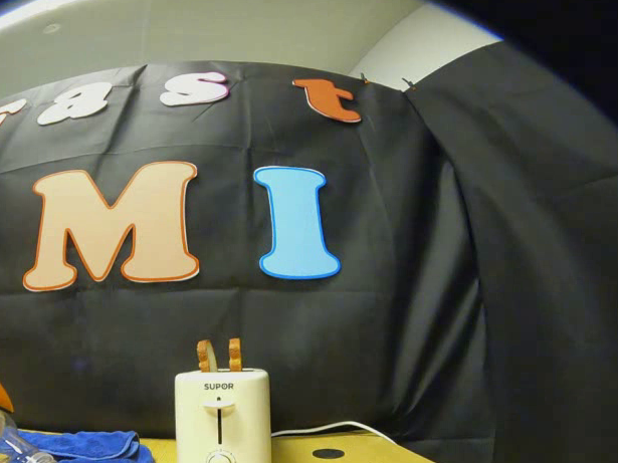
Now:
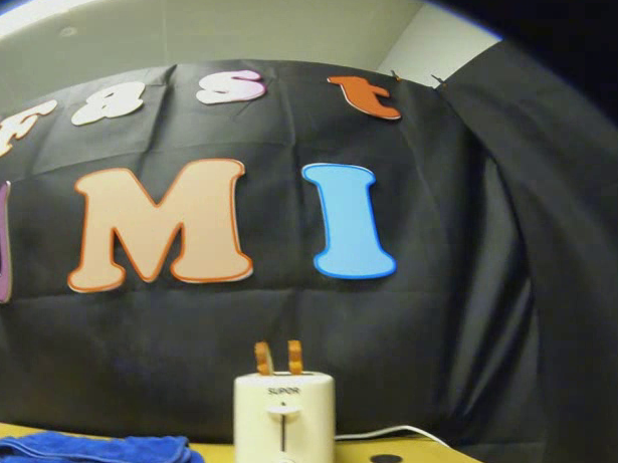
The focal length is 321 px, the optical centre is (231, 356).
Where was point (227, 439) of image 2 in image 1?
[170, 433]
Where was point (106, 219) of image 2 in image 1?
[60, 220]
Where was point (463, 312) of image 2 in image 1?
[408, 312]
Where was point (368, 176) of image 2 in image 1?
[319, 179]
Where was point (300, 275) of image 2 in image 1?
[246, 276]
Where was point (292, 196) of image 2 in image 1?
[242, 198]
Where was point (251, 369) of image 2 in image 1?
[194, 366]
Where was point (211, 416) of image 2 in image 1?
[158, 411]
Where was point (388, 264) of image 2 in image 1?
[332, 265]
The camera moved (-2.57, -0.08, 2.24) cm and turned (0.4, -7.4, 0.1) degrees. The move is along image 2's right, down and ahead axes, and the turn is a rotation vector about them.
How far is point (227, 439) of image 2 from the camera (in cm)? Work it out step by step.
In image 1: (170, 433)
Lens distortion: too large to triangulate
Depth by eye: about 65.9 cm
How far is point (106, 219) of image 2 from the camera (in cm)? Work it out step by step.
In image 1: (60, 220)
Lens distortion: too large to triangulate
Depth by eye: about 59.3 cm
